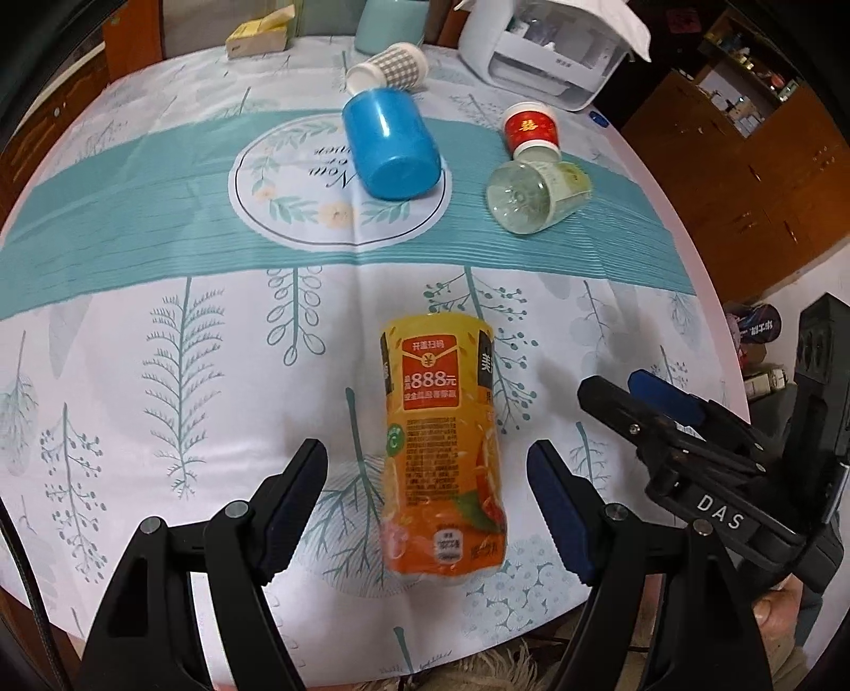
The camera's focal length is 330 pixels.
1. Would a 10 cm slot accommodate the orange juice-label cup at (444, 514) widthwise?
(A) No
(B) Yes
(B)
2. How far does the camera sit from the cloth at (205, 277)?
(A) 18.6 cm
(B) 144.6 cm
(C) 72.9 cm
(D) 36.8 cm
(A)
3. I'd like the distance from the camera to the blue cup at (393, 150).
(A) 197.6 cm
(B) 20.2 cm
(C) 92.4 cm
(D) 43.2 cm
(B)
